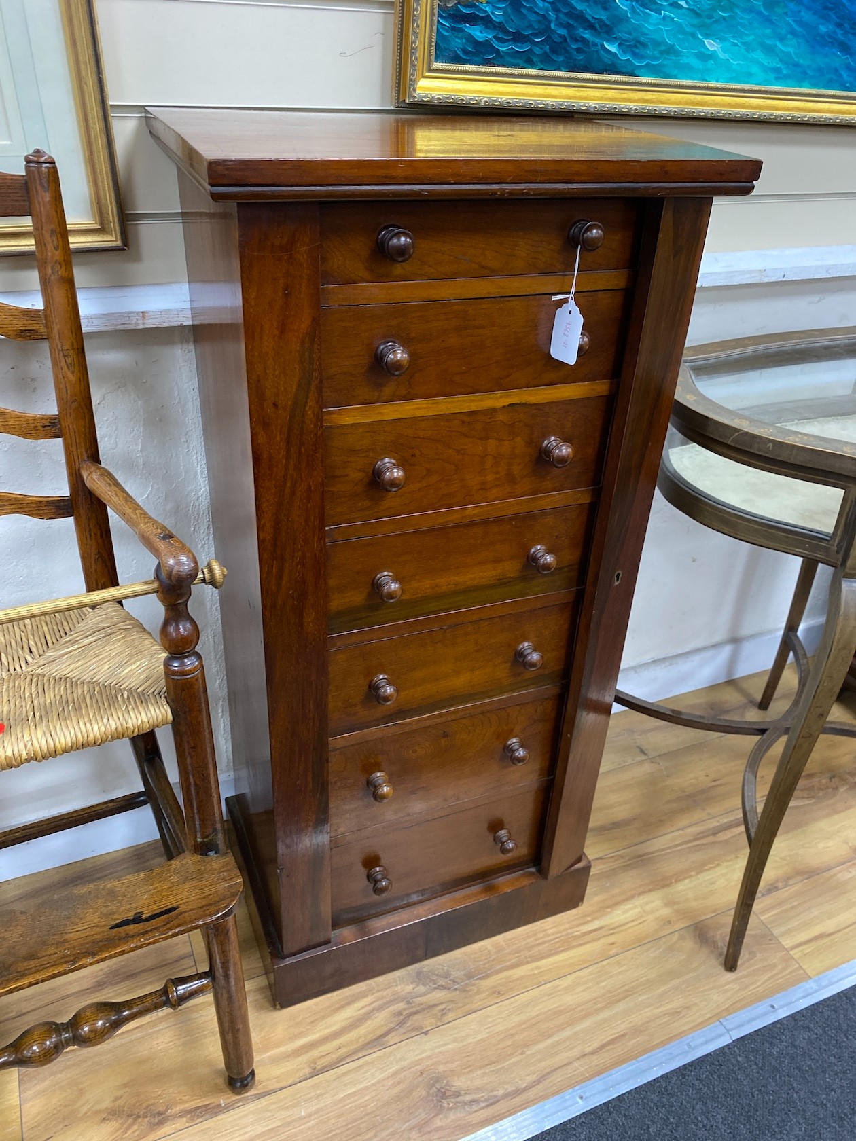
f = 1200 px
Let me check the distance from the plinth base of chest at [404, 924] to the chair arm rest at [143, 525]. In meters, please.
about 0.882 meters
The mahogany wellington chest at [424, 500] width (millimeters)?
about 602 millimeters
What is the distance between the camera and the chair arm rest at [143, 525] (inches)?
about 60.7 inches
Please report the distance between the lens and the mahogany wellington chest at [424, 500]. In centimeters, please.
about 164.6 centimeters
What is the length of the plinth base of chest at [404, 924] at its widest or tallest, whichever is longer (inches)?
about 22.2 inches
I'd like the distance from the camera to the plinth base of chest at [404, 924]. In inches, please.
about 79.8 inches
